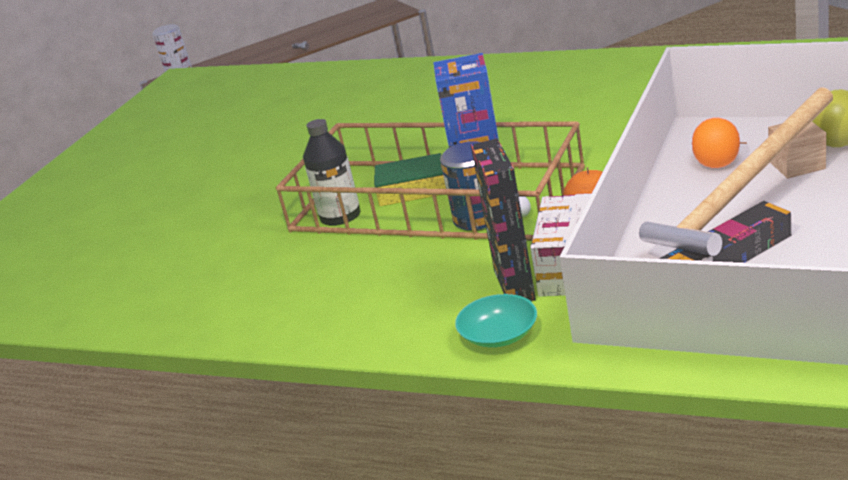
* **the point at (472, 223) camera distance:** 1.52 metres.
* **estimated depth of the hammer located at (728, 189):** 1.37 metres.
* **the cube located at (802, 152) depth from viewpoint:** 1.50 metres.
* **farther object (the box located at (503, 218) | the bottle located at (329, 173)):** The bottle.
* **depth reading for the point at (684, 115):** 1.74 metres.
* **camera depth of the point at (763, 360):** 1.20 metres.
